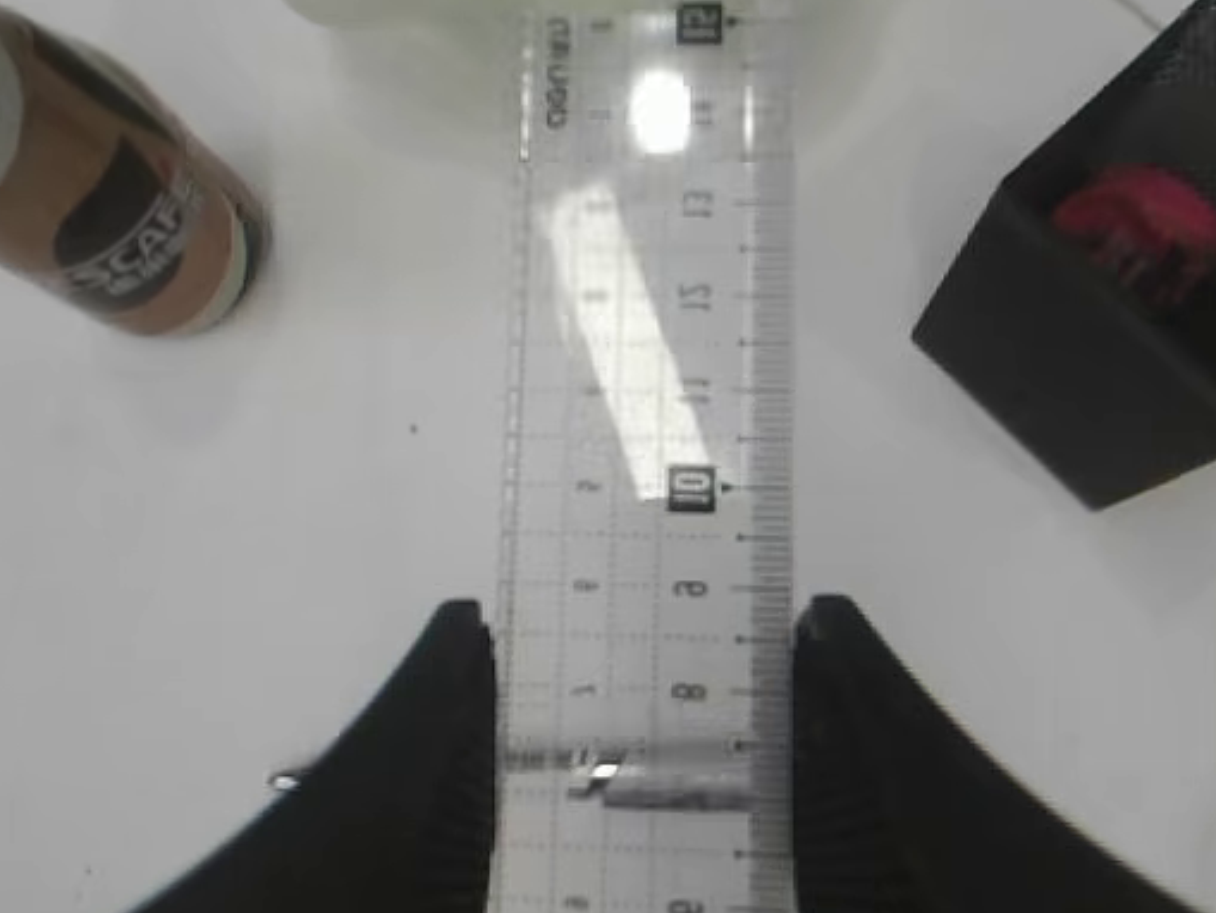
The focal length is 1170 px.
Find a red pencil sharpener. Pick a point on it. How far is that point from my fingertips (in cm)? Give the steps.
Where the fingertips would meet: pixel (638, 630), depth ~ 12.1 cm
Red pencil sharpener: pixel (1133, 235), depth ~ 31.3 cm
Forward = object depth - fingertip depth = 31.3 - 12.1 = 19.2 cm
Right of the fingertips ~ 13.0 cm
Down from the fingertips ~ -6.5 cm
Straight-line distance = sqrt(forward**2 + right**2 + down**2) = sqrt(19.2**2 + 13.0**2 + (-6.5)**2) = 24.1 cm
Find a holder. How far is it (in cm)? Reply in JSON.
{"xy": [1076, 395], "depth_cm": 27.8}
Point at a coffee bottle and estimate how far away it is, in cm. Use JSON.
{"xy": [84, 190], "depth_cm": 28.0}
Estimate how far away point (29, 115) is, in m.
0.261
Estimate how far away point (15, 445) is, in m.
0.354
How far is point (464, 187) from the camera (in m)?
0.365
